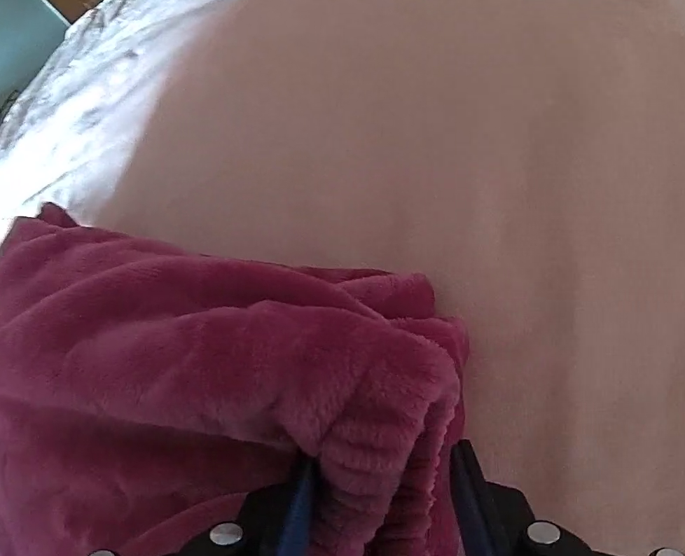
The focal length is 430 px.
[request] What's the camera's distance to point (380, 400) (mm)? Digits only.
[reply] 97
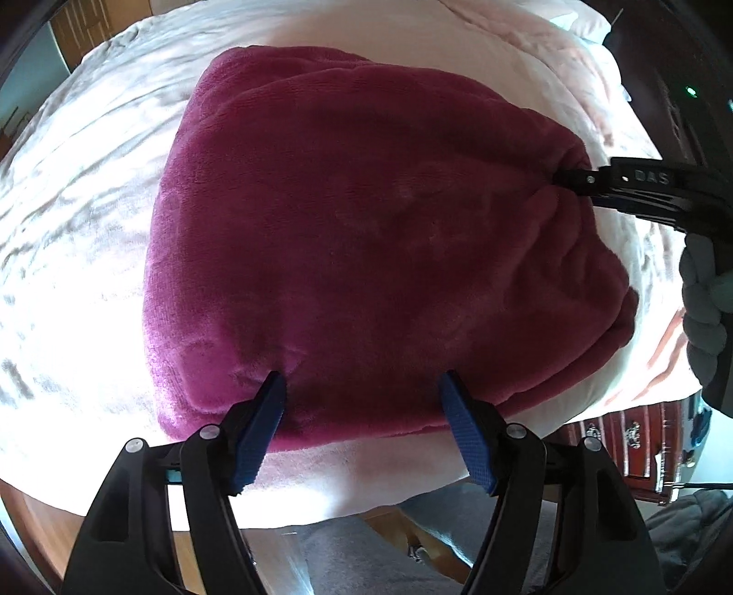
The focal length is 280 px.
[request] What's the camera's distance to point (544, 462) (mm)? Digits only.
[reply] 57
